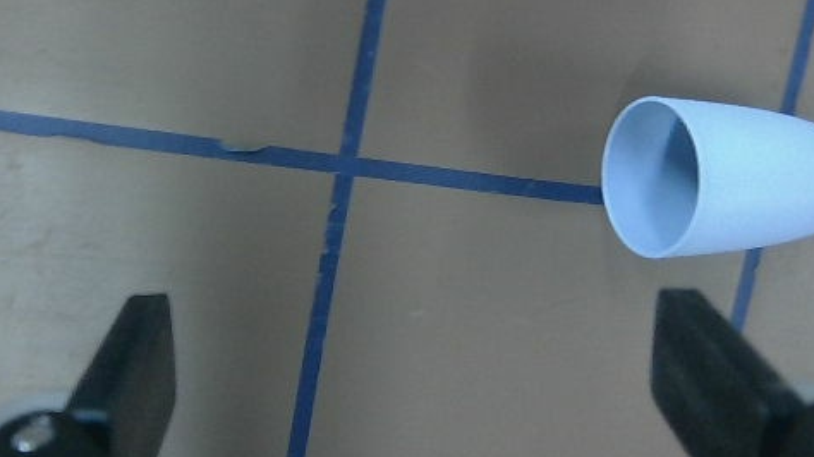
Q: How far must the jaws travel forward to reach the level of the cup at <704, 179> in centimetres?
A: 19.0 centimetres
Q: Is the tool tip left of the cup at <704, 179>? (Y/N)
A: Y
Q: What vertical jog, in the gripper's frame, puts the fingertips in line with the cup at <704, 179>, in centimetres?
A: down by 2.7 centimetres
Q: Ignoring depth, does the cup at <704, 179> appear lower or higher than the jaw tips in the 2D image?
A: higher
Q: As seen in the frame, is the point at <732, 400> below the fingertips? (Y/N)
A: Y
